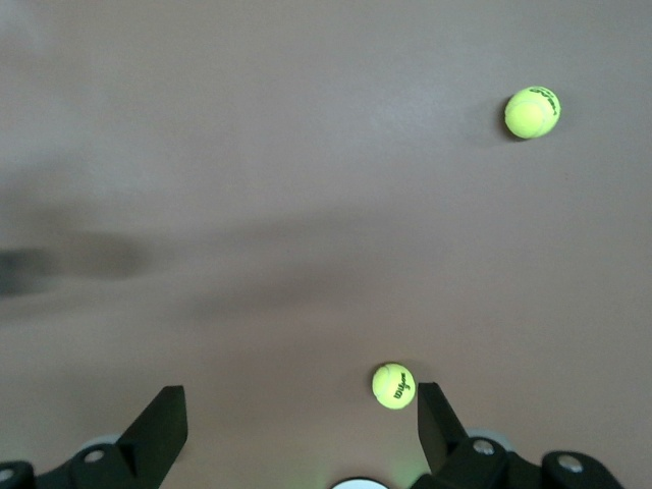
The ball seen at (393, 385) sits 0.608 meters from the camera.
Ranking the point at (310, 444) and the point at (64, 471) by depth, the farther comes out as the point at (310, 444).
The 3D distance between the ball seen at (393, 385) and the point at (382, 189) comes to 0.302 meters.
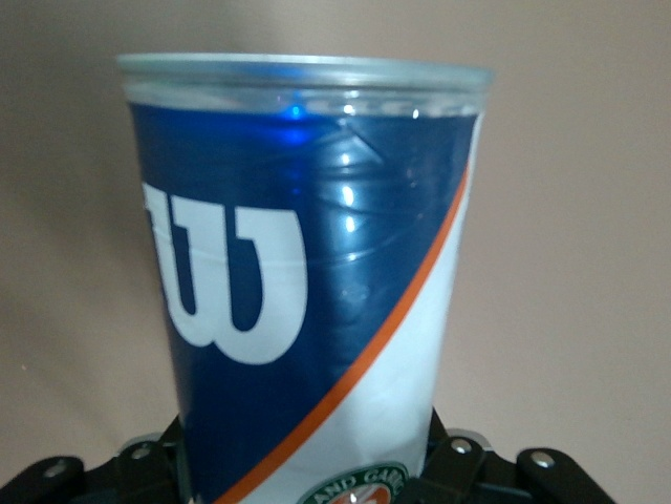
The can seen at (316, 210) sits 0.089 meters from the camera.
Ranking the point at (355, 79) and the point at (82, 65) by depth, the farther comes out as the point at (82, 65).
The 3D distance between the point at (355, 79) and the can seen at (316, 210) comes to 0.032 meters.
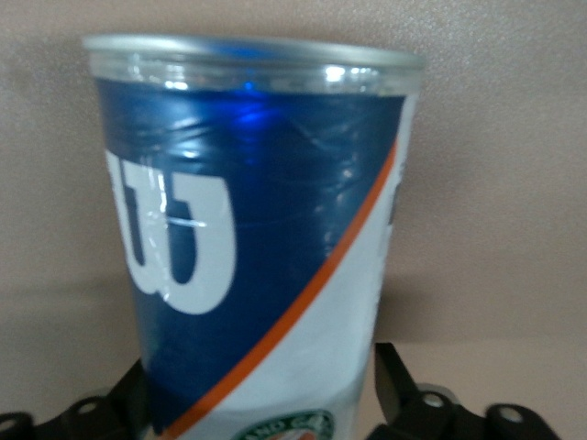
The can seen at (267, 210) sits 0.082 meters from the camera.
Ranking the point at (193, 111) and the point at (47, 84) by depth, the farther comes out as the point at (47, 84).
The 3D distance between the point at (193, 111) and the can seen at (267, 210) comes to 0.027 meters.
